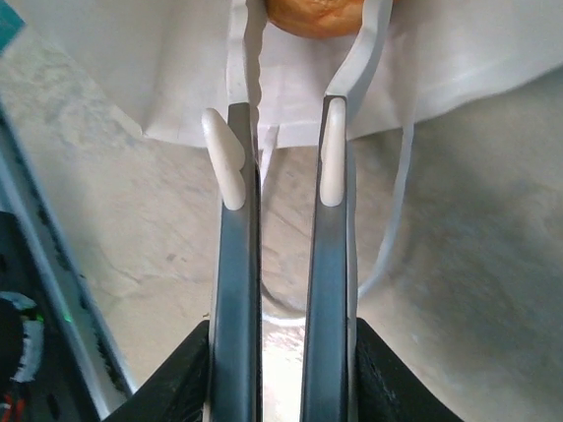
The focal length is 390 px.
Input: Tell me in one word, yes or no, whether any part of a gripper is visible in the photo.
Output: Yes
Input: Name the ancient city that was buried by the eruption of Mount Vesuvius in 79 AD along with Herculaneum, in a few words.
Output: Pompeii
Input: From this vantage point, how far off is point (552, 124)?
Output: Approx. 6.5 inches.
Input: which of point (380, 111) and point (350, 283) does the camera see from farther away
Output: Point (380, 111).
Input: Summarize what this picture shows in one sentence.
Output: A two-fingered gripper points at a rounded orange object on a white surface, with a mottled grey-beige surface beyond and part of a dark container at the left.
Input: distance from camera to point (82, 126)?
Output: Approx. 11.1 inches.
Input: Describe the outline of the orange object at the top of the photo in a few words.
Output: Rounded, partly cut off
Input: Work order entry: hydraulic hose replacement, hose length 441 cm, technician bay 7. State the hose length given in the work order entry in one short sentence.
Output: The hose length is 441 cm.
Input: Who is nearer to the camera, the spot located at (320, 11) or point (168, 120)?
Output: The spot located at (320, 11).
